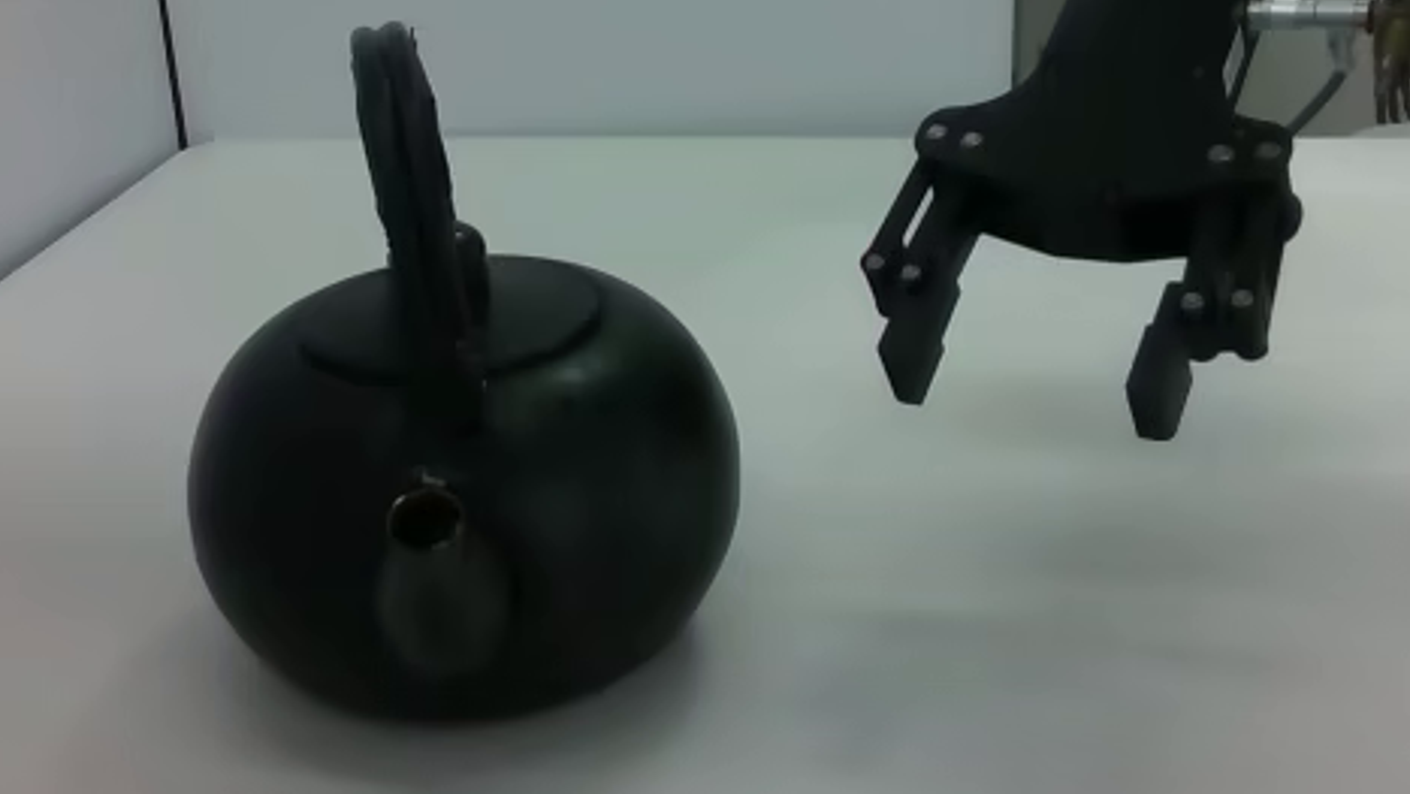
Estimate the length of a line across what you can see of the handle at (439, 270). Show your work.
True size ≈ 9.0 cm
Edge pixels: (387, 25), (471, 421)
Size in pixels = √((471 - 387)² + (421 - 25)²) = 405 px
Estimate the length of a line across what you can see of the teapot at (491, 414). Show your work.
True size ≈ 12.1 cm
Edge pixels: (267, 325), (735, 512)
Size in pixels = √((735 - 267)² + (512 - 325)²) = 504 px
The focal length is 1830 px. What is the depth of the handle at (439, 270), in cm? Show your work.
Depth = focal length · true size / size in pixels = 1830 · 9.0 / 405 = 40.7 cm
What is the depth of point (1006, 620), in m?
0.453
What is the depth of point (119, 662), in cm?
46.5
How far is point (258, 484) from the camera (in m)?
0.412
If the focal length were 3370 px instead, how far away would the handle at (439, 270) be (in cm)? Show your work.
Depth = focal length · true size / size in pixels = 3370 · 9.0 / 405 = 74.9 cm
